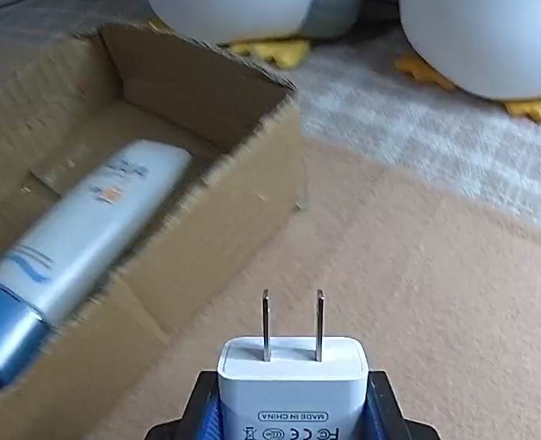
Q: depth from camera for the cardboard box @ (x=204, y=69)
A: about 23.0 cm
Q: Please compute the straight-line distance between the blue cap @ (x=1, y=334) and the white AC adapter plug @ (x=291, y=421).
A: about 12.3 cm
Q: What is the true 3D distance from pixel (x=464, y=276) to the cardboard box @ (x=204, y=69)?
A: about 16.1 cm
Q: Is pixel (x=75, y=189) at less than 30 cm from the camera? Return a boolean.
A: true
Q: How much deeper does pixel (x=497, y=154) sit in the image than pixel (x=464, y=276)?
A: about 4.6 cm
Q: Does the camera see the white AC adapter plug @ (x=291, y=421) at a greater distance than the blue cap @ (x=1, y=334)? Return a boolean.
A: false
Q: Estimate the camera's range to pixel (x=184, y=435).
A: about 8.5 cm
